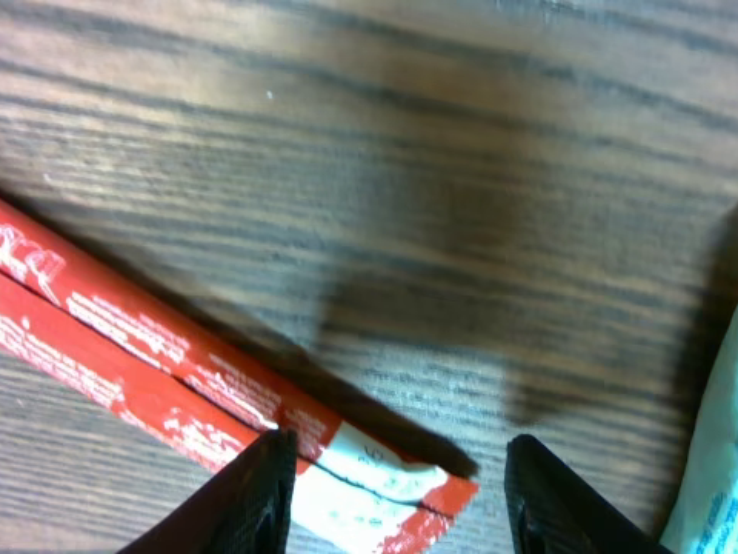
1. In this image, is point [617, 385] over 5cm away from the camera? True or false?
true
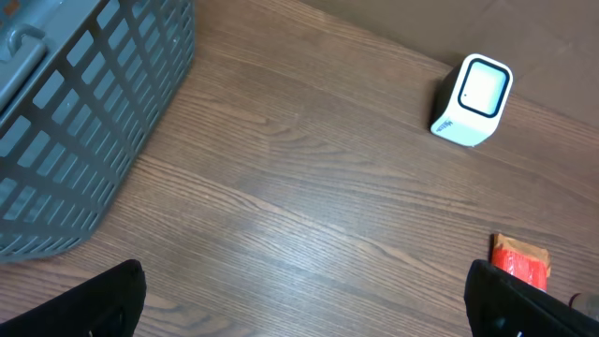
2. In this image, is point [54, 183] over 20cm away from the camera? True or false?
true
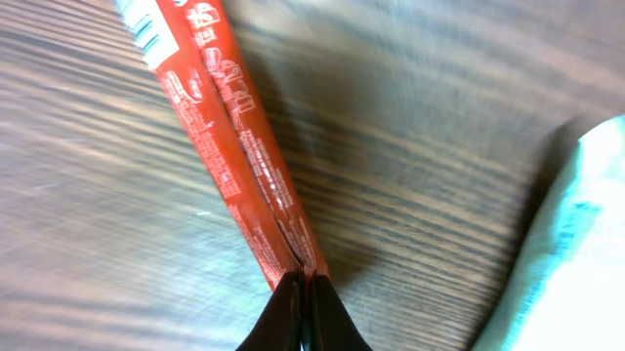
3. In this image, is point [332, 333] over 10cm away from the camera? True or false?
false
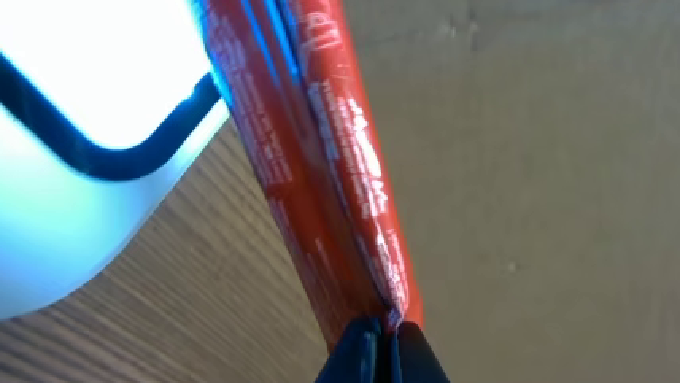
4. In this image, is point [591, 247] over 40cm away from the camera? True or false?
false
